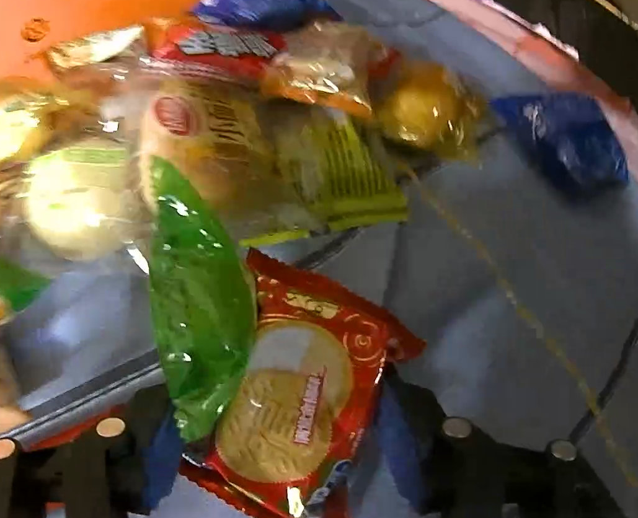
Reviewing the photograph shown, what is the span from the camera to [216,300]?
0.093m

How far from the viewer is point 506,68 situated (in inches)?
12.19

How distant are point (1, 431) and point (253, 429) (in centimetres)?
9.1

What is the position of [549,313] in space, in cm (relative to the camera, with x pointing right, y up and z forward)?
(12.5, -2.9, 17.8)

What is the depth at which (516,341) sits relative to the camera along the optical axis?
0.168 metres

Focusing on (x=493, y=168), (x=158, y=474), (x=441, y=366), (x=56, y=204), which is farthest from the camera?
(x=493, y=168)

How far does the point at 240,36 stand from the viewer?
0.610 ft

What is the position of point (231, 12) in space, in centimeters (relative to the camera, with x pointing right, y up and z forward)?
(-5.9, 18.0, 23.2)

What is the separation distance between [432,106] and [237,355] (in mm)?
166

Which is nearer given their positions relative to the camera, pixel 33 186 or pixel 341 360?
pixel 341 360

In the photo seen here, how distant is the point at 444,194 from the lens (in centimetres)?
20.7

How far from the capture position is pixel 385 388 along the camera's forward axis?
9.9 centimetres

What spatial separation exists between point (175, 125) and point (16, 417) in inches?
4.72

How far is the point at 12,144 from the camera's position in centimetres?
11.8

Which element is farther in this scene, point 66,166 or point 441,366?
point 441,366

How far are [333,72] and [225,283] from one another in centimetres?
12.1

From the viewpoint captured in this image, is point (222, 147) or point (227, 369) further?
point (222, 147)

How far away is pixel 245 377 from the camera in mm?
95

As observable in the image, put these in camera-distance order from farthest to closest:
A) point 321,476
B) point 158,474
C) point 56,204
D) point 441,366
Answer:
point 441,366 → point 56,204 → point 321,476 → point 158,474

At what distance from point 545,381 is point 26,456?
0.204m

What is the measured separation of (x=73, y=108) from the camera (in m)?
0.132

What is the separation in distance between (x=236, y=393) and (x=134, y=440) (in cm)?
3.1

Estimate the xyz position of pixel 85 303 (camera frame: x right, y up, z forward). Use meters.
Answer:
(-0.109, -0.021, 0.154)
